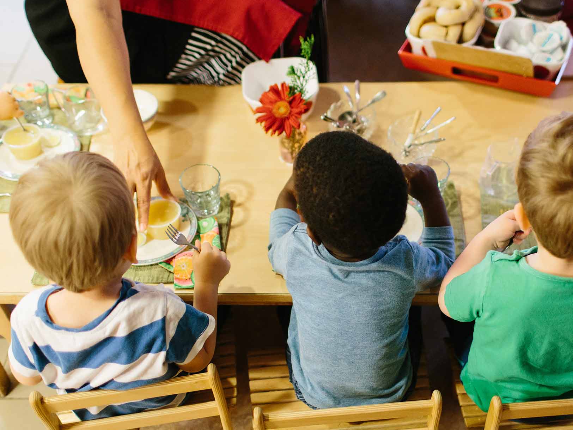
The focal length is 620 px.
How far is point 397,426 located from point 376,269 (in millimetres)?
348

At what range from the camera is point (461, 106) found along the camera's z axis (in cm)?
166

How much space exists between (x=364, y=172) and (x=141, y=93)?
97 cm

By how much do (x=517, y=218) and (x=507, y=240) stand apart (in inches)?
4.6

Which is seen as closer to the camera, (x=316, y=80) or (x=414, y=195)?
(x=414, y=195)

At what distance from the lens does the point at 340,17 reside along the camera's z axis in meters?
3.23

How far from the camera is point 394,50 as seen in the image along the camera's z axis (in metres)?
3.02

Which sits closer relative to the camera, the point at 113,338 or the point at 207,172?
the point at 113,338

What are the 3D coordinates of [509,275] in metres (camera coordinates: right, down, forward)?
(0.40, 0.11, 1.10)

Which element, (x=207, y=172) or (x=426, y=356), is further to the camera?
(x=426, y=356)

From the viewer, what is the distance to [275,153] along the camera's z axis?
5.20ft

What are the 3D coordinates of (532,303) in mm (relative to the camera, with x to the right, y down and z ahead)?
(433, 157, 1070)

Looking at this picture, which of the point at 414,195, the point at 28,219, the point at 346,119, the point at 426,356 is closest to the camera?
the point at 28,219

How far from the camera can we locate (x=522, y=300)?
1.08m

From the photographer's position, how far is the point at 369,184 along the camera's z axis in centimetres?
97

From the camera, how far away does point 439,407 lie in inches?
42.2

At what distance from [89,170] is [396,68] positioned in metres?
2.16

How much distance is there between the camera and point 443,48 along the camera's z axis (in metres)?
1.67

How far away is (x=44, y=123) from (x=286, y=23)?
0.71 m

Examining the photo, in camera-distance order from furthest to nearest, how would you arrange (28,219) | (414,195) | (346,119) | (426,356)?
(426,356)
(346,119)
(414,195)
(28,219)

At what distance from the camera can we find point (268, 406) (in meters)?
1.42

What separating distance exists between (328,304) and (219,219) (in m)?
0.40

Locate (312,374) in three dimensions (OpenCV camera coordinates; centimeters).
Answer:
(6, 33, 131)
